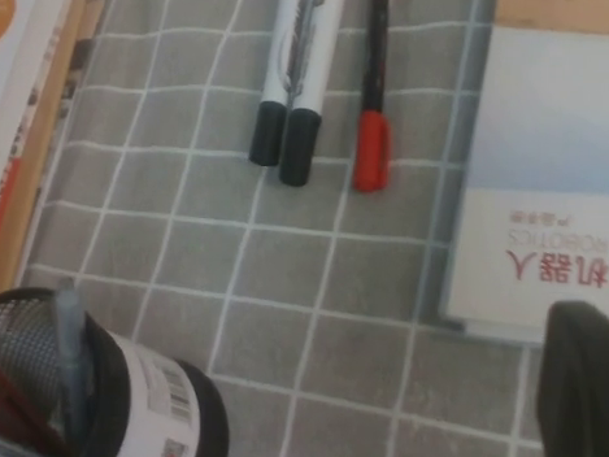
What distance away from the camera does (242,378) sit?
36.6 centimetres

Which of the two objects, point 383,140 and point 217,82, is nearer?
point 383,140

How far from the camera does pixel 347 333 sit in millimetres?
353

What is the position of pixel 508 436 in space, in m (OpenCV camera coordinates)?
(0.080, 0.082, 0.310)

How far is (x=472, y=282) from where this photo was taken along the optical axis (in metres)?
0.32

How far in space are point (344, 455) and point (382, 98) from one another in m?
0.17

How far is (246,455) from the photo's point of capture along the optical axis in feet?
1.15

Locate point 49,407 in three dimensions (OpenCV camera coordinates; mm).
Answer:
(-105, 74, 328)

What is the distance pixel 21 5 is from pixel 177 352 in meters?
0.24

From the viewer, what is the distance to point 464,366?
1.072 feet

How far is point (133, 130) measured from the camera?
0.46 m

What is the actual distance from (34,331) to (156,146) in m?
0.15

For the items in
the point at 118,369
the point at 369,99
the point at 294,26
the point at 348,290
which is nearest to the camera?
the point at 118,369

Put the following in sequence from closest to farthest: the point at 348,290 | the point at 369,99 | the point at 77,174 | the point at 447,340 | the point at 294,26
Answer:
the point at 447,340, the point at 348,290, the point at 369,99, the point at 294,26, the point at 77,174

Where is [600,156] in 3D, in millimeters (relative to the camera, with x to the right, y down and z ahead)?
(120, -29, 321)

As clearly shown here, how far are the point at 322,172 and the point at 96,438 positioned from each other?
0.17 m

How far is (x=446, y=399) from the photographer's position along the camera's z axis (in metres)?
0.33

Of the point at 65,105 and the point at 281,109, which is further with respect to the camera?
the point at 65,105

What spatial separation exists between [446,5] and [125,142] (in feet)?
0.64

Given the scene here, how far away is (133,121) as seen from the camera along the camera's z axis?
0.46 metres

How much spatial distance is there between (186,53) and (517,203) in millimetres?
225

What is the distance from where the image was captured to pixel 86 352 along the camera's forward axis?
28.6 cm

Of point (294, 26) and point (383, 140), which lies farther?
point (294, 26)
